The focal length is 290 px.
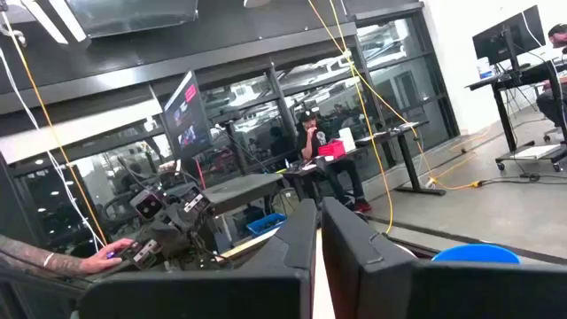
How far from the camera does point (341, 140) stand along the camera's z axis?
2.595m

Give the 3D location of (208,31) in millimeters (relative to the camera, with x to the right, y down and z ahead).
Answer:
(-872, -1398, 3124)

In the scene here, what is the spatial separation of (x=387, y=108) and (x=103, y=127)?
11.426ft

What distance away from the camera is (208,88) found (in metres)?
3.285

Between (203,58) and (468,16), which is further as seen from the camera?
(468,16)

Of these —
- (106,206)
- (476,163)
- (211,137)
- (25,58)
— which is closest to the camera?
(211,137)

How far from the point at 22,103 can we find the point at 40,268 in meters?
2.638

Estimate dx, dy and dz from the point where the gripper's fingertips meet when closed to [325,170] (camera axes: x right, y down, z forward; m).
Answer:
(0.313, 0.080, 2.385)

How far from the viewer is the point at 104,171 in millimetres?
2934

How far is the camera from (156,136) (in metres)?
3.085

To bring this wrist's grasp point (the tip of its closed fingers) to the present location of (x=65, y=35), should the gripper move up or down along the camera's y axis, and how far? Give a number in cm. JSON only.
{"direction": "up", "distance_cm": 80.3}

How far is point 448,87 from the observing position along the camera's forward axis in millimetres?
4444

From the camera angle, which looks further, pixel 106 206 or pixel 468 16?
pixel 468 16

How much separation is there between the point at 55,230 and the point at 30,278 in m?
2.781

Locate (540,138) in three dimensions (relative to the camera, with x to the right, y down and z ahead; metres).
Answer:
(2.935, -0.238, 3.300)

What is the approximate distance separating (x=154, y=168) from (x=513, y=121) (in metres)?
5.089

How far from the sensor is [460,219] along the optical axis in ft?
7.853

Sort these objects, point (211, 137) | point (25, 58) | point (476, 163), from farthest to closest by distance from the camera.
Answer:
point (476, 163), point (25, 58), point (211, 137)

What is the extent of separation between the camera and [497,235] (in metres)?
1.999

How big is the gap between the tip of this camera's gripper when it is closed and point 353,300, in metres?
0.046

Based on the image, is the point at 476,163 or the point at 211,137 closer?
the point at 211,137

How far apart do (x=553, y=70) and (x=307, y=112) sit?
2320 millimetres

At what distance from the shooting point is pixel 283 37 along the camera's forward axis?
3475 mm

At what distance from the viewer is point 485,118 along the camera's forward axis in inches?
175.21

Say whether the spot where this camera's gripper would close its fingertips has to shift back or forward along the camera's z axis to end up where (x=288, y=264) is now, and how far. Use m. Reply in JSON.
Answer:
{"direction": "back", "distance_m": 0.050}

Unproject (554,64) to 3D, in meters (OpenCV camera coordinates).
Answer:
(2.252, -0.805, 2.411)

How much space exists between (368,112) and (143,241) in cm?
378.9
